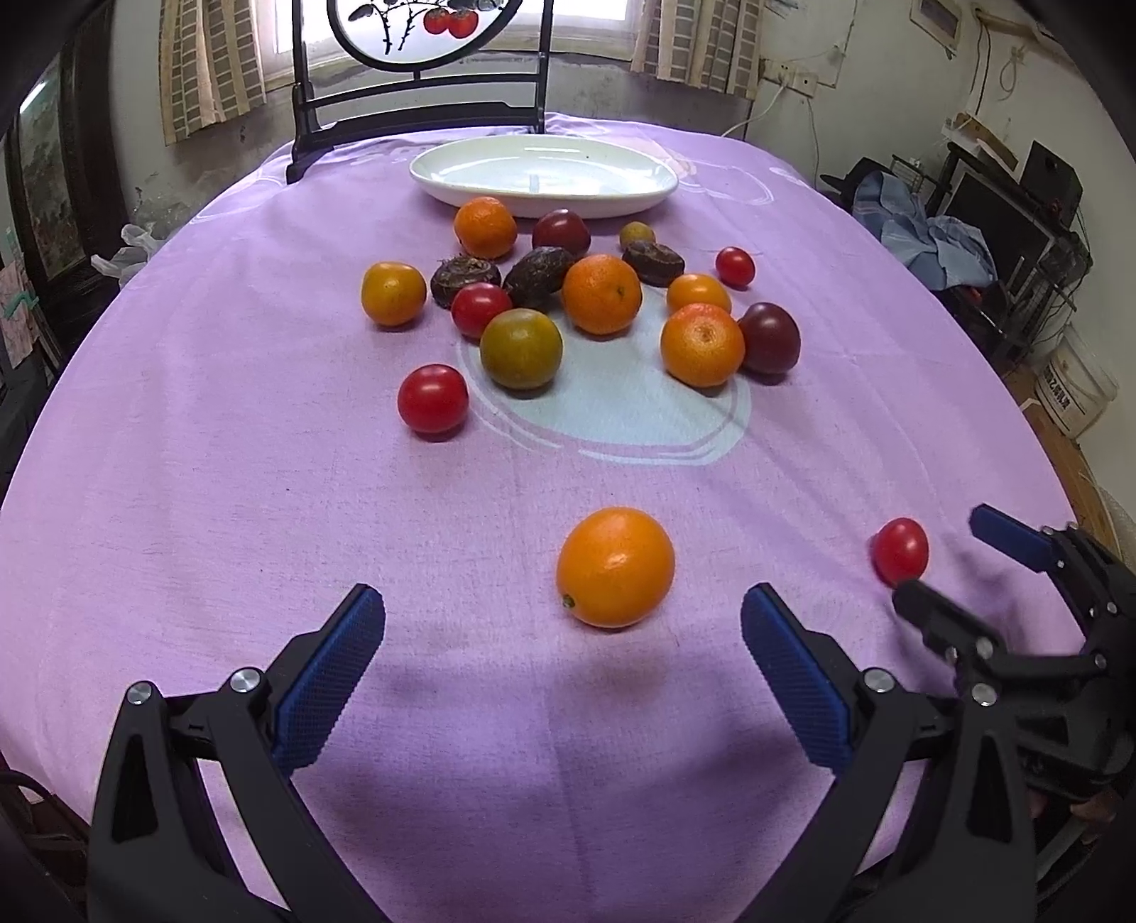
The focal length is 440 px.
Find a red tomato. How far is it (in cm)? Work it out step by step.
Pixel: (432, 395)
Endpoints: (397, 399), (468, 399)
Span in pixels = 468 - 397 = 71 px
True span ≈ 2.9 cm
Distance from the camera = focal length · true span / span in pixels = 440 · 2.9 / 71 = 18.0 cm
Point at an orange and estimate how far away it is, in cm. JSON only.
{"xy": [617, 559], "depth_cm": 12.3}
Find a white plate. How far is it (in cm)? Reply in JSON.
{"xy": [538, 175], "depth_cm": 37.9}
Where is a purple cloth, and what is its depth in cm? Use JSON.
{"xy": [219, 466], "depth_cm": 16.2}
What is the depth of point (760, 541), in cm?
16.3
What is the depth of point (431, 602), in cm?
14.2
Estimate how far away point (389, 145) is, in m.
0.453
